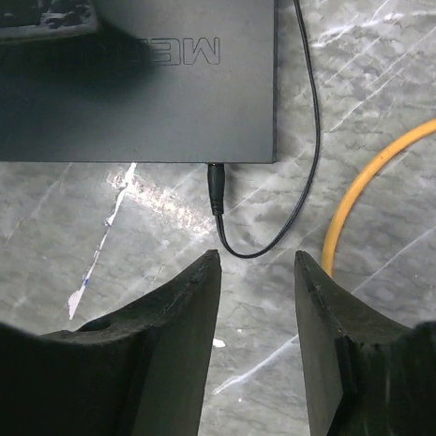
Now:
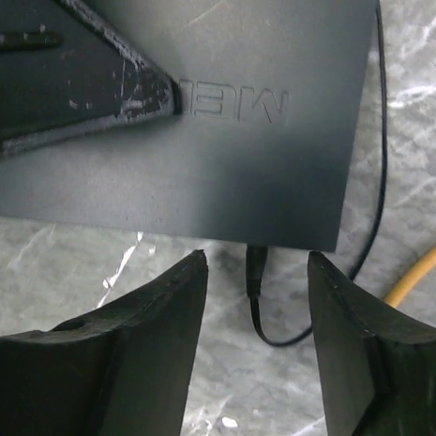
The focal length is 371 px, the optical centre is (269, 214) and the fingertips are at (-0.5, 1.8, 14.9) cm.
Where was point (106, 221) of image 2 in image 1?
[95, 157]
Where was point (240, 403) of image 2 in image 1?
[225, 324]
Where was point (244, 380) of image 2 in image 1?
[226, 301]
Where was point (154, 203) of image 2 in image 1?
[129, 138]
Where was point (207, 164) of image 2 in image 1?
[166, 102]
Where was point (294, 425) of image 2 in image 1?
[275, 342]
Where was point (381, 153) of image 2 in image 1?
[310, 85]
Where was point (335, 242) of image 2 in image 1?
[276, 157]
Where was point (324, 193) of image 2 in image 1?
[257, 113]
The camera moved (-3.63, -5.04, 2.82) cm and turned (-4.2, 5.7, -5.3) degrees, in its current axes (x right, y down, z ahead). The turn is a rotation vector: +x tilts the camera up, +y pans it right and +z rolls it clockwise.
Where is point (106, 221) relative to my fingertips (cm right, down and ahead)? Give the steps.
Same point in image 1: (95, 157)
Lens distortion: small
Without the rotation = (95, 157) rotated by (4.2, -5.7, 5.3) degrees = (52, 106)
Disparity in y = 106 - 221 = -115 px
Pixels from centre = 106 - 214 = -108 px
Depth = (focal length * move down - pixels from centre * move ahead) / disparity = (371 * (-5.04) - (-108) * 2.82) / (-115) = (-1869.84 - (-304.56)) / (-115) = -1565.28 / (-115) = 13.6 cm
Right of the camera = (x - centre x) * depth / focal length = (106 - 269) * 13.6 / 371 = -6.0 cm
Down from the camera = (y - centre y) * depth / focal length = (221 - 214) * 13.6 / 371 = 0.3 cm
From the fingertips = (right, down, depth) - fingertips = (-6.0, 0.3, 13.6) - (-0.5, 1.8, 14.9) = (-5.5, -1.5, -1.3) cm
Between the fingers? no
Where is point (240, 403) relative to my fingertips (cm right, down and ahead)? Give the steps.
Same point in image 1: (225, 324)
Lens distortion: small
Without the rotation = (225, 324) rotated by (4.2, -5.7, 5.3) degrees = (179, 291)
Disparity in y = 291 - 403 = -112 px
Pixels from centre = 291 - 214 = 77 px
Depth = (focal length * move down - pixels from centre * move ahead) / disparity = (371 * (-5.04) - 77 * 2.82) / (-112) = (-1869.84 - 217.14) / (-112) = -2086.98 / (-112) = 18.6 cm
Right of the camera = (x - centre x) * depth / focal length = (240 - 269) * 18.6 / 371 = -1.5 cm
Down from the camera = (y - centre y) * depth / focal length = (403 - 214) * 18.6 / 371 = 9.5 cm
From the fingertips = (right, down, depth) - fingertips = (-1.5, 9.5, 18.6) - (-0.5, 1.8, 14.9) = (-1.0, 7.7, 3.7) cm
Between the fingers? no
